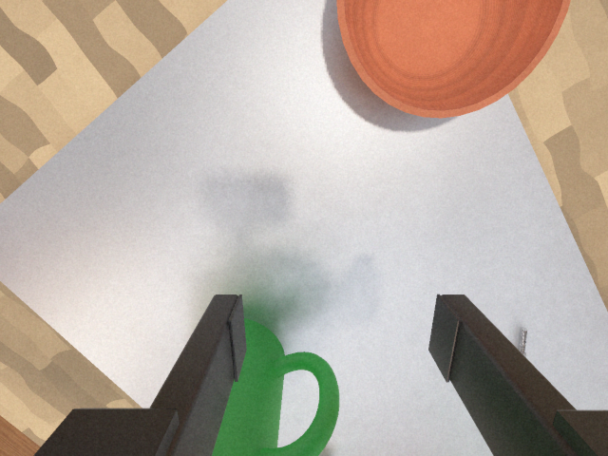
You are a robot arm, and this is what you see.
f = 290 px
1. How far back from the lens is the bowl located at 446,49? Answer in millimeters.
Its depth is about 141 millimeters.
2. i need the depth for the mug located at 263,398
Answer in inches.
5.8 inches or so.
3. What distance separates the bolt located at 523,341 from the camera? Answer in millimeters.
Roughly 191 millimeters from the viewpoint.
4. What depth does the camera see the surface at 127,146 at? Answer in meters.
Roughly 0.159 meters.
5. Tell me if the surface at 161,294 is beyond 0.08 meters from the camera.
yes
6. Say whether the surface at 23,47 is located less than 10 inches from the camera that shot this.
yes
